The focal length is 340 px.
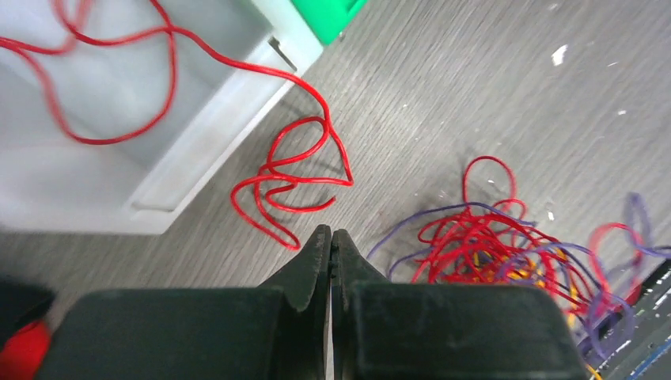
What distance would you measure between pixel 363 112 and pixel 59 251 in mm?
193

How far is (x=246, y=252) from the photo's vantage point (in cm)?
21.3

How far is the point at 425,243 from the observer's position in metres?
0.23

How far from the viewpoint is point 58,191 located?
0.416 ft

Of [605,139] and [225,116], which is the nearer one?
[225,116]

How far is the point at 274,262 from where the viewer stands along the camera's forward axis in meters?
0.21

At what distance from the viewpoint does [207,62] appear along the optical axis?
17.2 cm

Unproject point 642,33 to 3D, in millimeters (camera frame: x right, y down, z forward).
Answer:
(185, -95, 203)

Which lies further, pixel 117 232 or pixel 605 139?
pixel 605 139

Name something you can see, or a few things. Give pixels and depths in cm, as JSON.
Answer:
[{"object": "white plastic bin", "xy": [225, 115], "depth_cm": 14.5}]

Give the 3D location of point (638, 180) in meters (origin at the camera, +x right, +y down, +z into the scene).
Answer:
(0.214, -0.008, 0.239)

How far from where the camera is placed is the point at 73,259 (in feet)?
0.65

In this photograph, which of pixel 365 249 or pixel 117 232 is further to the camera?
pixel 365 249

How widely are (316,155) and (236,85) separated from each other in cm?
7.0

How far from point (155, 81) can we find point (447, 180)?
0.575 feet

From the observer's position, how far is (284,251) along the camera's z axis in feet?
0.70

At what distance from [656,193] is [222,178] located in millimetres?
301

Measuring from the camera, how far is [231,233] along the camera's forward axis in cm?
20.8
